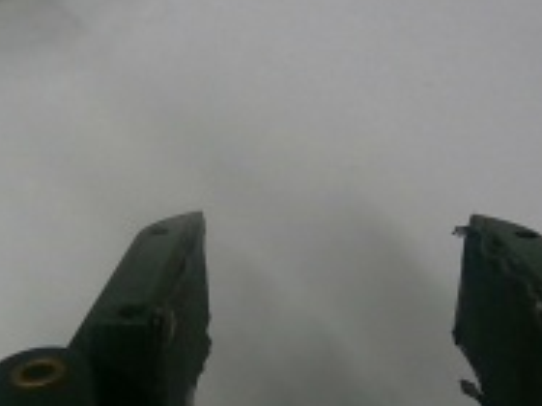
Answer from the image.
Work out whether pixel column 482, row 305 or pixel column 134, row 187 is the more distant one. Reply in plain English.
Between pixel column 482, row 305 and pixel column 134, row 187, the greater distance from the camera belongs to pixel column 134, row 187.
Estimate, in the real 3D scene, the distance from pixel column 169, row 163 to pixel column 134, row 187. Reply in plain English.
The actual distance between pixel column 169, row 163 and pixel column 134, row 187 is close to 11mm.
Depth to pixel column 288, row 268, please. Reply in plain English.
Pixel column 288, row 268 appears at a camera distance of 159mm.
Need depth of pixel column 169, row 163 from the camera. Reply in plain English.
The estimated depth of pixel column 169, row 163 from the camera is 170mm.
